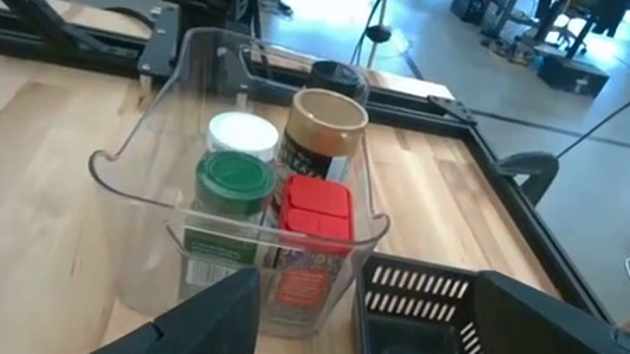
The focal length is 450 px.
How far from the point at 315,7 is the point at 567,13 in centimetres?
235.1

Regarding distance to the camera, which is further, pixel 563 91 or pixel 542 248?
pixel 563 91

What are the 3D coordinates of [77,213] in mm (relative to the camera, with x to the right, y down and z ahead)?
(-181, 29, 352)

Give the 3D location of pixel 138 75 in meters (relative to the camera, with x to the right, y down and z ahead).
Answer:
(-0.200, -0.114, 0.532)

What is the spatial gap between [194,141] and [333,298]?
9.97 inches

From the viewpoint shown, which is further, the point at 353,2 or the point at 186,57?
the point at 353,2

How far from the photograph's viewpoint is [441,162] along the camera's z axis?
568 mm

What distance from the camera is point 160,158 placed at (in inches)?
15.72

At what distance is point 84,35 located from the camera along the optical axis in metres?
0.52

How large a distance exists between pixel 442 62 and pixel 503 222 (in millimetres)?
3483

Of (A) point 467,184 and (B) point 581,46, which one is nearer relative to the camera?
(A) point 467,184

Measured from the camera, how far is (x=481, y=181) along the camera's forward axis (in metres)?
0.55

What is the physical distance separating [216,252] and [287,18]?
135.32 inches

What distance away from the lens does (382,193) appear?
47.9cm

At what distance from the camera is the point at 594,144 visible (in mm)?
3152

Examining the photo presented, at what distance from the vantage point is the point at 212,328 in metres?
0.07

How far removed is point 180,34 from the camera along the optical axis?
0.54 m

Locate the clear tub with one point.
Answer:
[158, 135]
